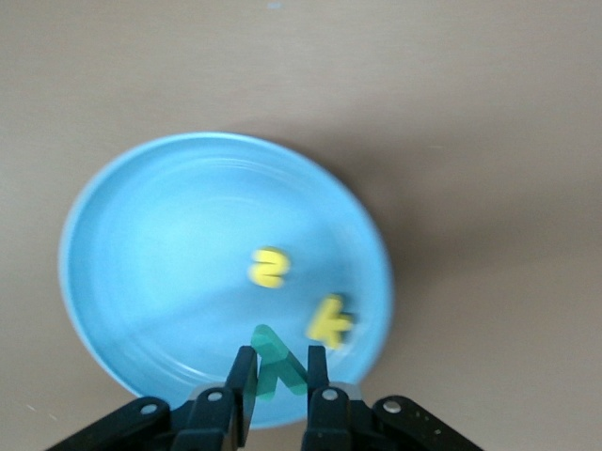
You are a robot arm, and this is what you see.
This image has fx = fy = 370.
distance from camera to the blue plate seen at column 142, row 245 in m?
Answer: 0.230m.
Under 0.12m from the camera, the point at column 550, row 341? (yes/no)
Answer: No.
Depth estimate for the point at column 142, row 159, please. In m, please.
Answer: 0.199m.
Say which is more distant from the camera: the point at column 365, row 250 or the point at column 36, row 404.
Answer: The point at column 36, row 404.
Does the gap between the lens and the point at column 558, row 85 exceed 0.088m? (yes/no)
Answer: Yes.
